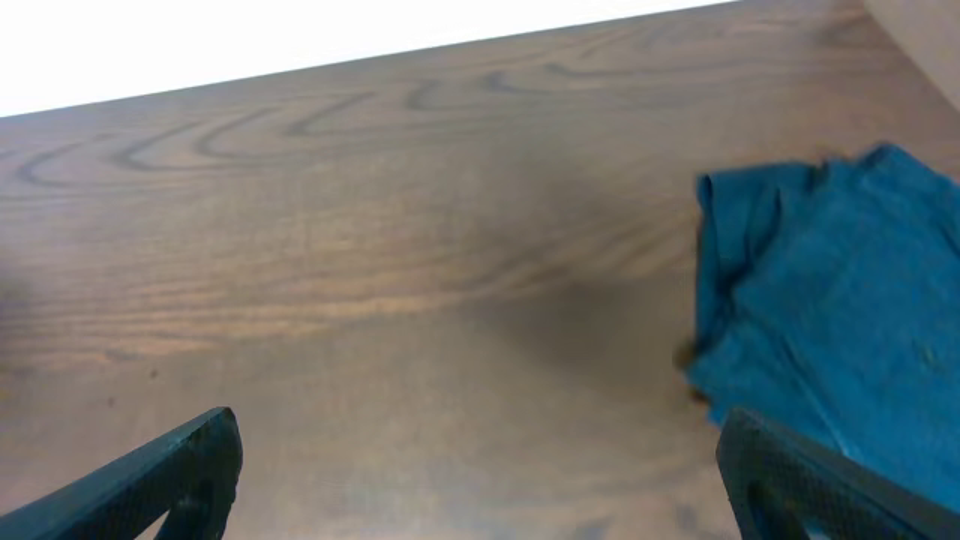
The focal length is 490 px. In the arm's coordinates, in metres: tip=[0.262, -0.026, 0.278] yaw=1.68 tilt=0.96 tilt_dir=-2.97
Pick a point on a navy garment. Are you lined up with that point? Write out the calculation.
Navy garment: pixel (828, 275)
Going straight down, the gripper lands at: (510, 520)
Offset right in the picture: about 0.248 m
Offset up in the picture: about 0.164 m
Picture right, in the arm's axes = (cos(yaw), sin(yaw)) = (cos(1.68), sin(1.68)) = (-0.109, 0.994)
Picture up, in the arm's axes = (-sin(yaw), cos(yaw)) = (-0.994, -0.109)
Move = offset right * picture right + offset up * picture up = 0.248 * (-0.109, 0.994) + 0.164 * (-0.994, -0.109) = (-0.190, 0.229) m
New position = tip + move = (0.262, -0.026) + (-0.190, 0.229) = (0.072, 0.203) m
Distance to move = sqrt((-0.190)^2 + 0.229^2) = 0.298 m
Lined up (within 0.02 m)? 0.298 >= 0.02, so no
